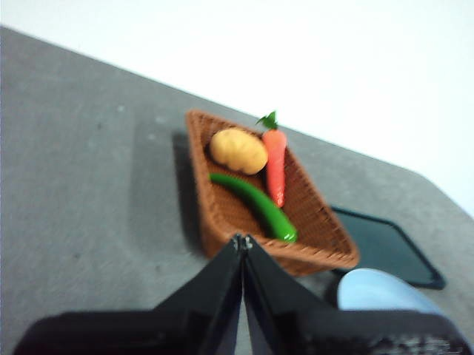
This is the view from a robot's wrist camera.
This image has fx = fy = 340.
Distance, please: fingertips to the pepper near x=255, y=204.

About 30.7 cm

How much approach distance remains between the fingertips and the yellow-orange fruit near x=238, y=150?

About 36.4 cm

What lateral offset do the fingertips have to make up to be aligned with the yellow-orange fruit near x=238, y=150?

Left by 0.6 cm

